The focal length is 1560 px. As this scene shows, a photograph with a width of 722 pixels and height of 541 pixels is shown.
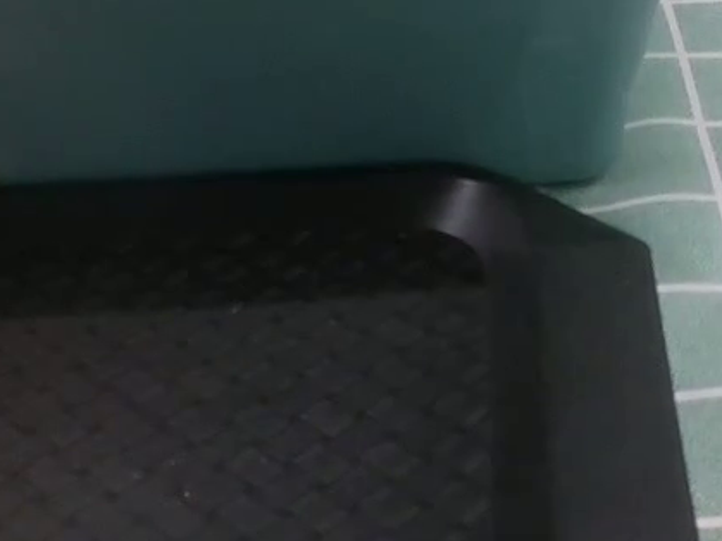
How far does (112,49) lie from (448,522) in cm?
14.9

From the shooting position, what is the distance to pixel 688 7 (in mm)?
509

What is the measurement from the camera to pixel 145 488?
0.340 m

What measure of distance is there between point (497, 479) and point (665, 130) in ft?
0.525

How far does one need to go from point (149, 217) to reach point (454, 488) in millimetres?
130

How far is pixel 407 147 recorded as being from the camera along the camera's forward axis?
1.377 ft

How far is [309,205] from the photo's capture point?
0.413m

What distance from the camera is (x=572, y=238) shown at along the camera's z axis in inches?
14.13

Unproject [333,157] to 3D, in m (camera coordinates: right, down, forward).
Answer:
(-0.007, -0.030, 0.424)

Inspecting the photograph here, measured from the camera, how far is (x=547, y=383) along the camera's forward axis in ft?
1.031

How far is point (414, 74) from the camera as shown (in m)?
0.396

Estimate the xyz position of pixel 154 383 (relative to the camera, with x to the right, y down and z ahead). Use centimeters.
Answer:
(-4.8, 2.6, 36.9)

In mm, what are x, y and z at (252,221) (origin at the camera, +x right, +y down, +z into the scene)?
(-28, -13, 415)

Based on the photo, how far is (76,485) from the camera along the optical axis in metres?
0.344

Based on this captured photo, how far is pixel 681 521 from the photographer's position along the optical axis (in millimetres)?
278
